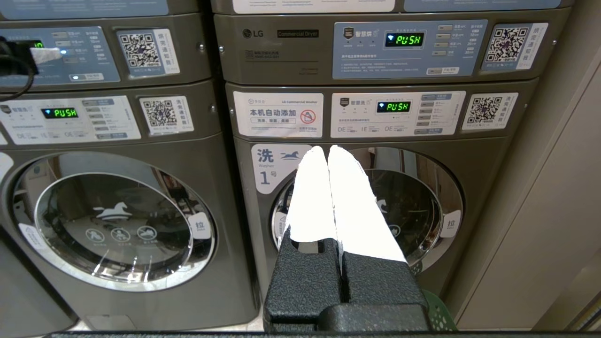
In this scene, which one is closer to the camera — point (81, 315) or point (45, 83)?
point (45, 83)

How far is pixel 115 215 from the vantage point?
0.82m

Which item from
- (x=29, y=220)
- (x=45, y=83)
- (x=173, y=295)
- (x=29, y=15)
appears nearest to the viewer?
(x=29, y=15)

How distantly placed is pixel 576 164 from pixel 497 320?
2.239 ft

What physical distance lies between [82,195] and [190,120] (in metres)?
0.38

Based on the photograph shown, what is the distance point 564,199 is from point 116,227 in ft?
3.87

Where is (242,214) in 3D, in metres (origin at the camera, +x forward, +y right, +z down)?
(0.897, -0.172, 0.129)

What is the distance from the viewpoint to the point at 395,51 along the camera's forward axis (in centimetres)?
55.4

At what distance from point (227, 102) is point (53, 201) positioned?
528 mm

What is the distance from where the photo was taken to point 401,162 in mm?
709

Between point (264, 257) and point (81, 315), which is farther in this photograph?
point (81, 315)

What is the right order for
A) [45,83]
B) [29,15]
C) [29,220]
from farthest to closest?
1. [29,220]
2. [45,83]
3. [29,15]

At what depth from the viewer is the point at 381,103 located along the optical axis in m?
0.62

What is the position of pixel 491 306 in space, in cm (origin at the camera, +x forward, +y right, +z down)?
(104.7, 65.6, 47.1)

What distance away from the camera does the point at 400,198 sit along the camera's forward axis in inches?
30.77

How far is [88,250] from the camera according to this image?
88.9 centimetres

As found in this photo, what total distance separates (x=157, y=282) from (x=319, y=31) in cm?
88.5

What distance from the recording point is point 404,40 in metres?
0.54

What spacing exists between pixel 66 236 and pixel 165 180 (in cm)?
37.5

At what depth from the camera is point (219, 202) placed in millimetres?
823

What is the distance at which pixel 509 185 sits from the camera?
799 mm

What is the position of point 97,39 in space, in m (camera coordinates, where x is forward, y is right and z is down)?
(0.551, -0.371, -0.239)

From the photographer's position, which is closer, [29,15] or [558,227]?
[29,15]
